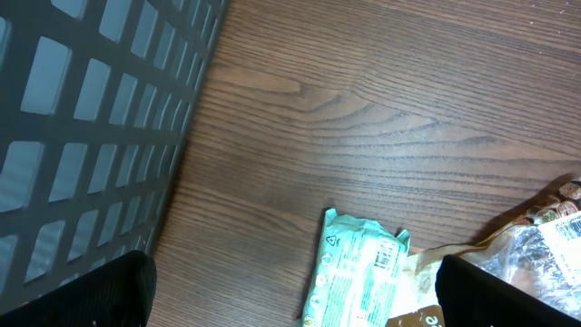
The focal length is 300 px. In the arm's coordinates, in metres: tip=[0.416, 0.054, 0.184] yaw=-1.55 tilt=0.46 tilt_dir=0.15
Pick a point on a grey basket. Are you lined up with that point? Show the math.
Grey basket: pixel (105, 59)
Going straight down, the gripper lands at: (303, 199)
Gap right in the image ≈ -0.084 m
Gap up in the image ≈ 0.080 m
Image right, in the arm's axes = (cos(yaw), sin(yaw)) = (cos(-1.55), sin(-1.55)) = (0.021, -1.000)
Image up, in the arm's axes = (-sin(yaw), cos(yaw)) = (1.000, 0.021)
Move = gap right × image right + gap up × image up = -0.084 × (0.021, -1.000) + 0.080 × (1.000, 0.021) = (0.078, 0.086) m
New position = tip + move = (0.416, 0.054) + (0.078, 0.086) = (0.494, 0.140) m
Distance to move = √(0.078² + 0.086²) = 0.116 m
Lined up (within 0.02 m)? 0.116 ≥ 0.02, so no
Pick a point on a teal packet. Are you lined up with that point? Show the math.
Teal packet: pixel (361, 254)
Going straight down, the gripper lands at: (303, 199)
Gap right in the image ≈ 0.052 m
Gap up in the image ≈ -0.045 m
Image right, in the arm's axes = (cos(yaw), sin(yaw)) = (cos(-1.55), sin(-1.55)) = (0.021, -1.000)
Image up, in the arm's axes = (-sin(yaw), cos(yaw)) = (1.000, 0.021)
Move = gap right × image right + gap up × image up = 0.052 × (0.021, -1.000) + (-0.045) × (1.000, 0.021) = (-0.044, -0.053) m
New position = tip + move = (0.416, 0.054) + (-0.044, -0.053) = (0.372, 0.001) m
Distance to move = √((-0.044)² + (-0.053)²) = 0.069 m
Lined up (within 0.02 m)? 0.069 ≥ 0.02, so no
